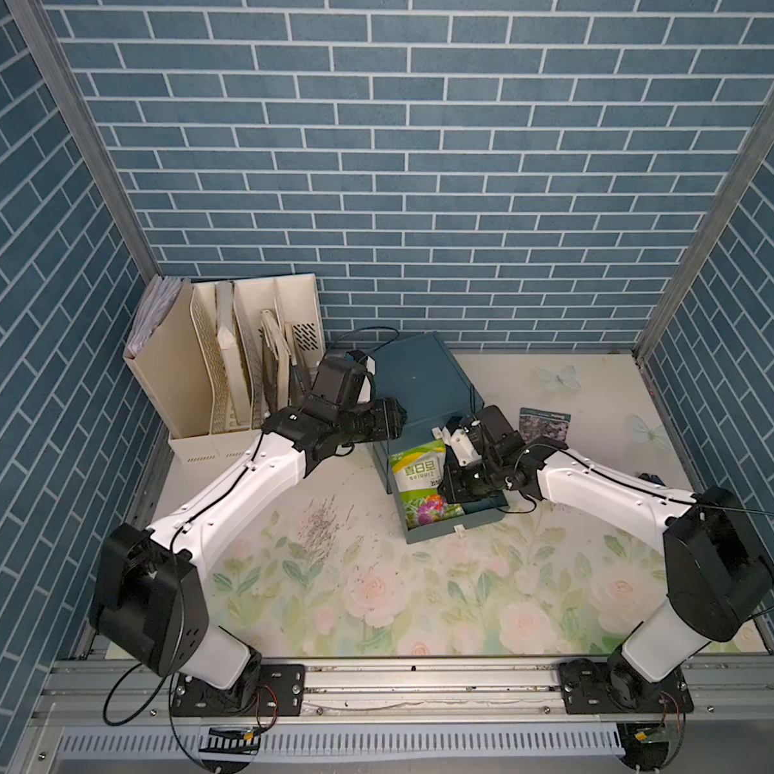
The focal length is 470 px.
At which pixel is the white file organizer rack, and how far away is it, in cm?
(269, 344), 95.9 cm
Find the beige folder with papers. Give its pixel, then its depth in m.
(166, 343), 0.847 m
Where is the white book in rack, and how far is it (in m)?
(228, 335), 0.889 m
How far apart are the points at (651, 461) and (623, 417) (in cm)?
12.1
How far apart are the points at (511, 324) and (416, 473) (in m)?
0.52
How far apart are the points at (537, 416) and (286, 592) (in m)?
0.65
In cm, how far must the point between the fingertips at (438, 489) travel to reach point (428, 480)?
2.4
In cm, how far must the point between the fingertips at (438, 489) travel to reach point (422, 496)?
3.4
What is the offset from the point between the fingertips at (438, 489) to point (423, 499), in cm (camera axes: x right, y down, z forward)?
-2.8, 1.8, -0.6
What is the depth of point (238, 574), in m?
0.87
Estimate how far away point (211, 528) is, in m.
0.47
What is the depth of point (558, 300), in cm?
115.3
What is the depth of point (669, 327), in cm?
117.6
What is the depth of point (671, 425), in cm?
116.4
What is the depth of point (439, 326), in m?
1.21
